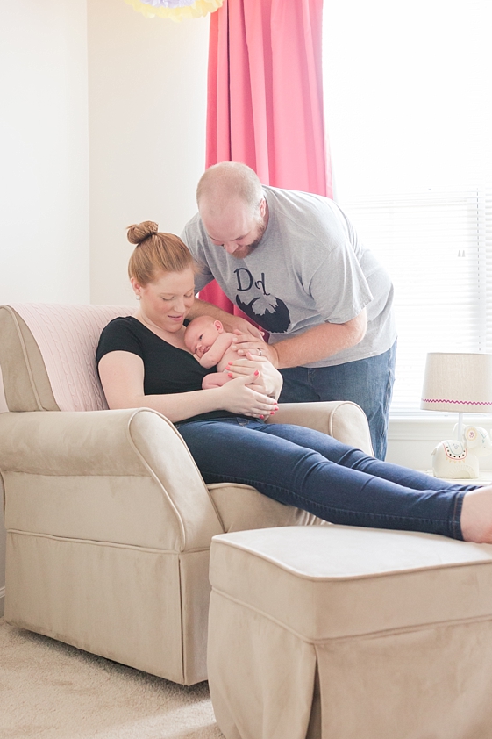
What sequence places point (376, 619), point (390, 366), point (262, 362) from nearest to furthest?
point (376, 619), point (262, 362), point (390, 366)

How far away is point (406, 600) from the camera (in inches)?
49.7

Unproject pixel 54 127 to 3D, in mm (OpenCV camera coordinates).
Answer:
(-717, -907, 2770)

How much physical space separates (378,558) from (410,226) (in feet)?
6.97

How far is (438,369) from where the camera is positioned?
2.74 m

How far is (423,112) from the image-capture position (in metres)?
3.09

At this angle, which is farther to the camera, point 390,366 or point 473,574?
point 390,366

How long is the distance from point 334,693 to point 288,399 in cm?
152

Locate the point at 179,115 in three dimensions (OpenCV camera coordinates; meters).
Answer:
(-0.28, -1.07, 3.10)

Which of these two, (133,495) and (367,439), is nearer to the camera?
(133,495)

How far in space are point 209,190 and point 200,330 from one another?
1.36ft

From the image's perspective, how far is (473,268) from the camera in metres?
3.11

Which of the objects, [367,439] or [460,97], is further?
[460,97]

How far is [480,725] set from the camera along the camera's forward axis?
1.33 meters

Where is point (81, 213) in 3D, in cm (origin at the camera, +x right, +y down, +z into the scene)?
(-67, -64, 302)

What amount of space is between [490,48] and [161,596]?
2.58m

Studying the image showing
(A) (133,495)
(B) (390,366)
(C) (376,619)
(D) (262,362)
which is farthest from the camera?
(B) (390,366)

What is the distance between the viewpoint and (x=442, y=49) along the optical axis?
10.0ft

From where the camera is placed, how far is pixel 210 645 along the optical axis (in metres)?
1.51

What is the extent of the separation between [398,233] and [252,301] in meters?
0.96

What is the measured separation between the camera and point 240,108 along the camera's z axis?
9.62ft

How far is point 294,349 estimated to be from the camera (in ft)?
7.88

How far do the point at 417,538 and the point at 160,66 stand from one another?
2422 millimetres
